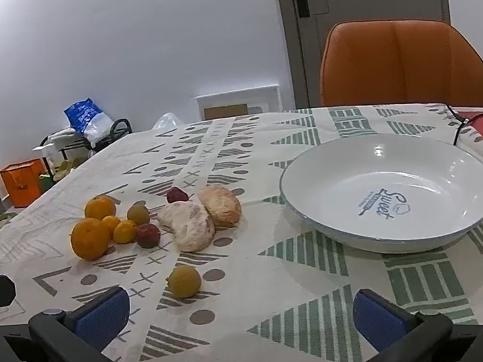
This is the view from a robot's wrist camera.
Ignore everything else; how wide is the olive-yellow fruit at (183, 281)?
0.026 meters
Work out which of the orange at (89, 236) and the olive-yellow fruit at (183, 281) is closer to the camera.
the olive-yellow fruit
